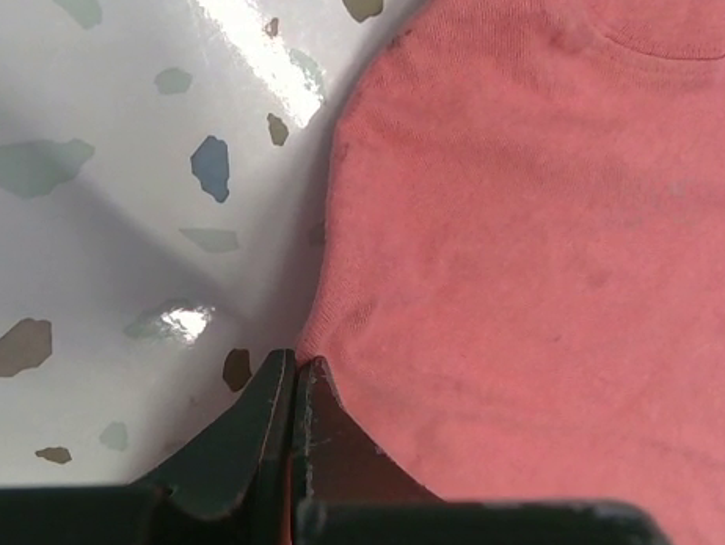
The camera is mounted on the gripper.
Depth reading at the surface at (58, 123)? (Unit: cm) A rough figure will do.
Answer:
12 centimetres
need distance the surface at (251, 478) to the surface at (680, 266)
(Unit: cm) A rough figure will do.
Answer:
19 centimetres
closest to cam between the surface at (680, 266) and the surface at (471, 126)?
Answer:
the surface at (471, 126)
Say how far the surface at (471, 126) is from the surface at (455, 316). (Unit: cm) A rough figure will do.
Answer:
6 centimetres
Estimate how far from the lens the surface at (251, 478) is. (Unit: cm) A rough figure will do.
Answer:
8 centimetres
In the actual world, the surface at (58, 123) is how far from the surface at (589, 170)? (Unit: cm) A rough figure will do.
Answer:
14 centimetres
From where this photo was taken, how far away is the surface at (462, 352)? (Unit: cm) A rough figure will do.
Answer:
19 centimetres
